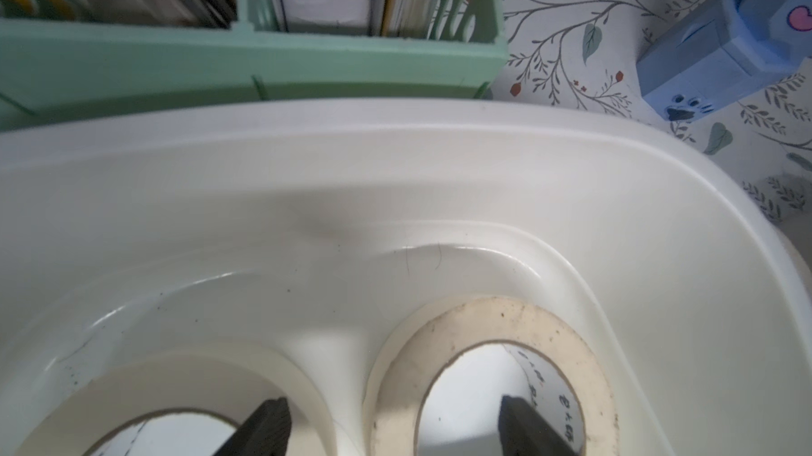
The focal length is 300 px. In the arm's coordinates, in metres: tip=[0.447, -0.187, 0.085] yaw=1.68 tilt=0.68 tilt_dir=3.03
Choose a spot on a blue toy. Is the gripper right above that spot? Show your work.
Blue toy: pixel (730, 51)
Spot straight below the gripper: (377, 386)
Error right in the picture ≈ 0.199 m
Error up in the picture ≈ 0.164 m
Picture right, in the arm's axes = (cos(yaw), sin(yaw)) = (cos(1.68), sin(1.68)) = (-0.109, 0.994)
Picture up, in the arm's axes = (-sin(yaw), cos(yaw)) = (-0.994, -0.109)
Move = error right × picture right + error up × picture up = 0.199 × (-0.109, 0.994) + 0.164 × (-0.994, -0.109) = (-0.185, 0.180) m
Goal = tip + move = (0.447, -0.187) + (-0.185, 0.180) = (0.262, -0.007) m
Length of the move = √((-0.185)² + 0.180²) = 0.258 m
Lined up (within 0.02 m)? 0.258 ≥ 0.02, so no
